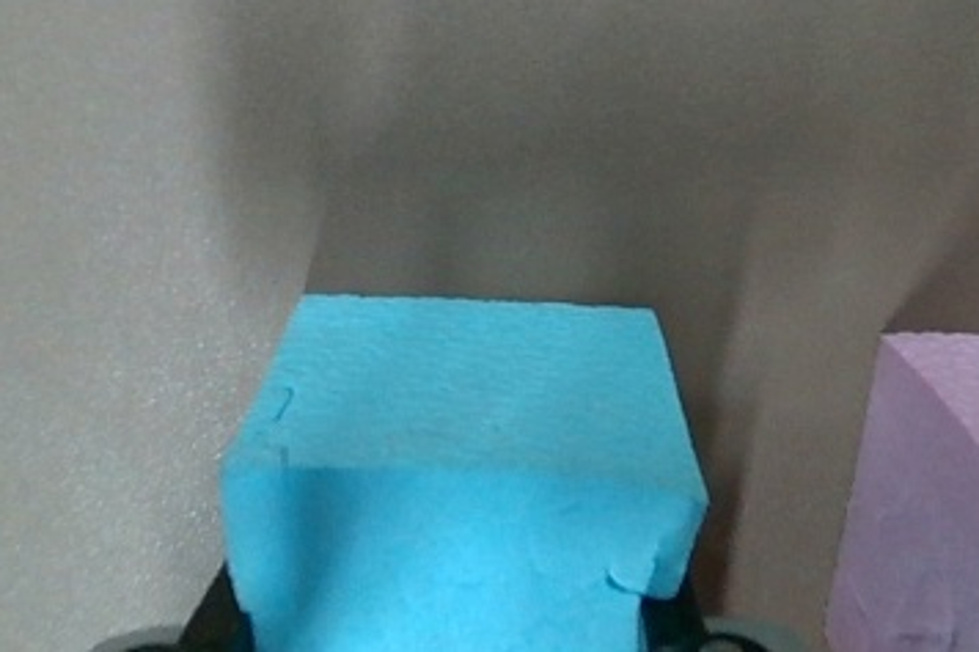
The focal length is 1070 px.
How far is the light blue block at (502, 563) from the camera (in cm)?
12.7
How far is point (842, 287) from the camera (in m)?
0.182
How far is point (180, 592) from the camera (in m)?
0.191
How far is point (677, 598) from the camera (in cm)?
13.2
